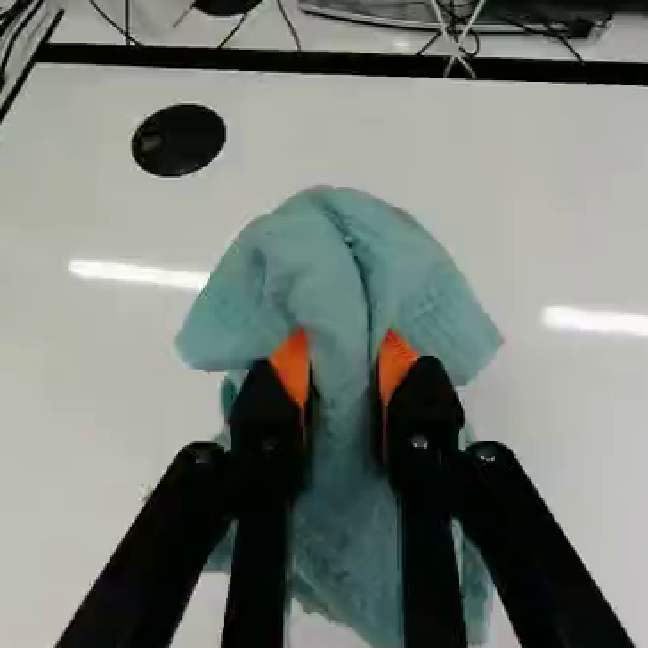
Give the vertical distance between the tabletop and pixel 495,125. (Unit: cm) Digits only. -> 0.0
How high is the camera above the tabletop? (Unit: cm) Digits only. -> 30.7
